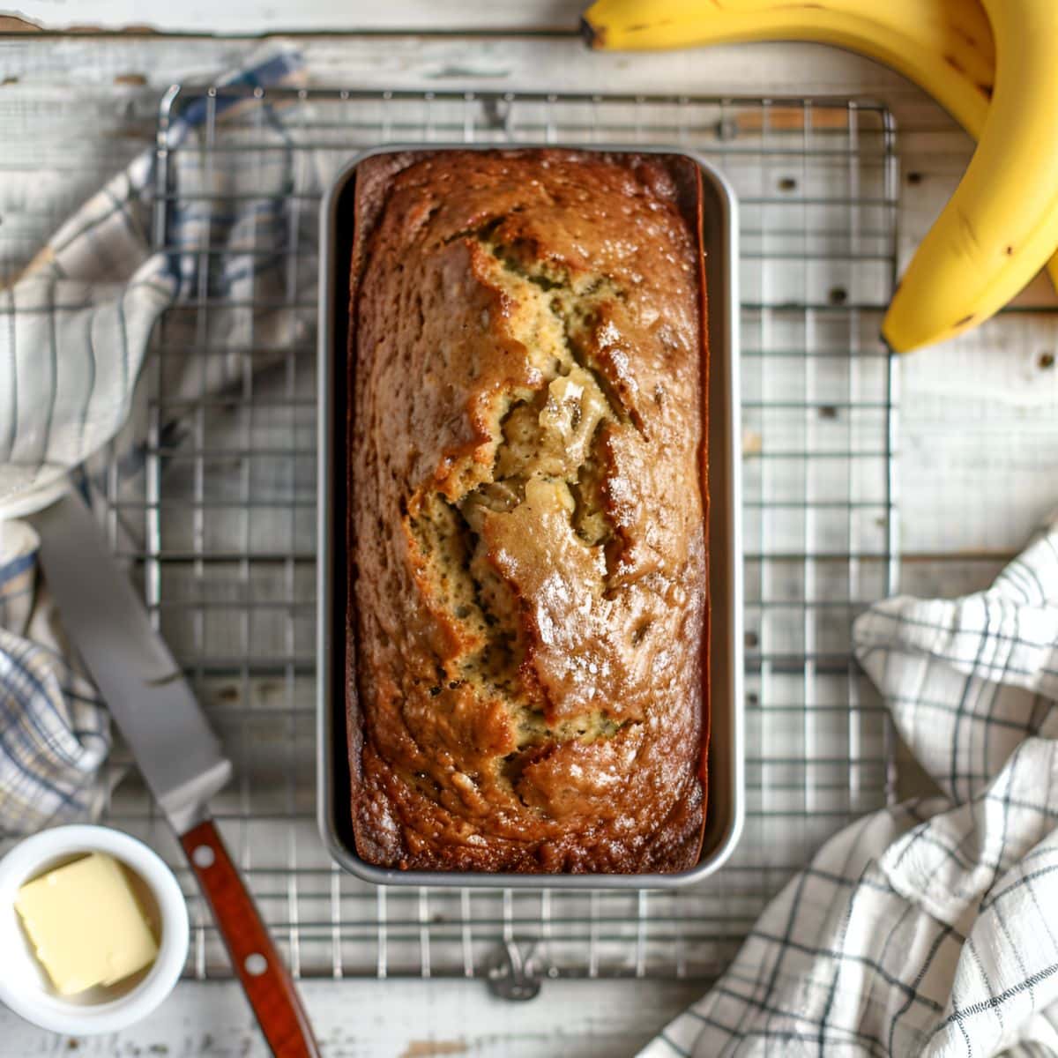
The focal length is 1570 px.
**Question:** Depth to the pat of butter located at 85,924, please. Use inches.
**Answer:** 19.6 in

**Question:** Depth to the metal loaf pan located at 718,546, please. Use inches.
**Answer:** 19.5 in

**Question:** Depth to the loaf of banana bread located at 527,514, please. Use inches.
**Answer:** 17.8 in

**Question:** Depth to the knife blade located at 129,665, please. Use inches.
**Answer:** 20.6 in

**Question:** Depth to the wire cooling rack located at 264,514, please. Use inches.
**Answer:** 21.5 in

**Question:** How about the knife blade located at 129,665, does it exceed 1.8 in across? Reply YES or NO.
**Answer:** NO

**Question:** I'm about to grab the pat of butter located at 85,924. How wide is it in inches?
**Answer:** 1.4 in

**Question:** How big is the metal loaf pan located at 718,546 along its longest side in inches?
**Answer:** 9.1 in

